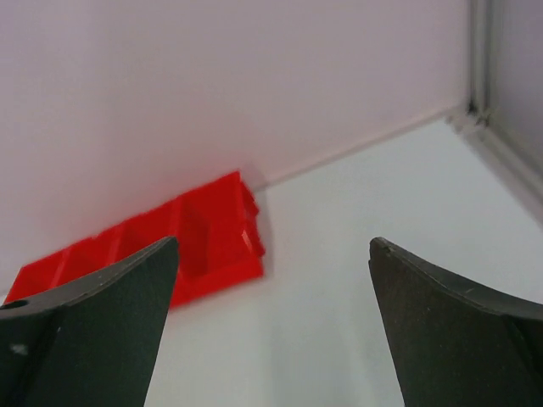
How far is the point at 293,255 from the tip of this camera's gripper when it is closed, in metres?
0.34

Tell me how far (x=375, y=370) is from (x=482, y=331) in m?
0.32

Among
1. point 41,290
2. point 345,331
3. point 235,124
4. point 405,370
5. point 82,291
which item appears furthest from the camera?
point 41,290

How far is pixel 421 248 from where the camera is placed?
1.349 ft

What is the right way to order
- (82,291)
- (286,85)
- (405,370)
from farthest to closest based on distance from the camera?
(286,85) → (405,370) → (82,291)

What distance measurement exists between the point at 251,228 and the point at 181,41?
277 millimetres

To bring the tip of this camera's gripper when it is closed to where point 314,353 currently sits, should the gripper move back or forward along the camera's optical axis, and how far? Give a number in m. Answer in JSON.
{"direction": "forward", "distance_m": 0.234}

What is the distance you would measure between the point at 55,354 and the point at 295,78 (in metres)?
0.50

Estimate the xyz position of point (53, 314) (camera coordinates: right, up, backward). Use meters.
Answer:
(-0.045, -0.022, -0.067)

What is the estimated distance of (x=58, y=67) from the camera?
17.97 inches

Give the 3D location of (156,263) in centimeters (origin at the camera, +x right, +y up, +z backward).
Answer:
(-4.4, -2.1, -12.2)

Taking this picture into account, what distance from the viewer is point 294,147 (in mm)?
595

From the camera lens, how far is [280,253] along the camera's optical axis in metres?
0.50

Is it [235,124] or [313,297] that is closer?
[313,297]

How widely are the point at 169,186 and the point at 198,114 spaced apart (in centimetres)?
16.7

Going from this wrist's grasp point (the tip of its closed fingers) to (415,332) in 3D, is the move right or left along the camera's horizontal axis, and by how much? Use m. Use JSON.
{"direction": "right", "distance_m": 0.044}

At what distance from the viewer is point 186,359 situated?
0.45 m

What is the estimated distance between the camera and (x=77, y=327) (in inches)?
2.90

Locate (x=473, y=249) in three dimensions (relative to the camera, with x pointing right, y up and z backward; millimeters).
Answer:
(230, -51, -383)

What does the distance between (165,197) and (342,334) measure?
427 mm

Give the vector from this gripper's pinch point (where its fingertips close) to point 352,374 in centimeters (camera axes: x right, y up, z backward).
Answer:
(8.4, -16.4, -20.3)

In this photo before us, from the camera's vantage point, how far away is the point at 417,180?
47.9 cm

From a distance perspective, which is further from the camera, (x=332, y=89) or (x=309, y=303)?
(x=332, y=89)

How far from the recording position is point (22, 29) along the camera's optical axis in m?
0.42

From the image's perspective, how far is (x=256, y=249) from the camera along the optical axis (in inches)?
18.74

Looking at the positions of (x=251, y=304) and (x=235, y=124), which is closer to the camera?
(x=251, y=304)

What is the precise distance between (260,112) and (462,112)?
0.34m
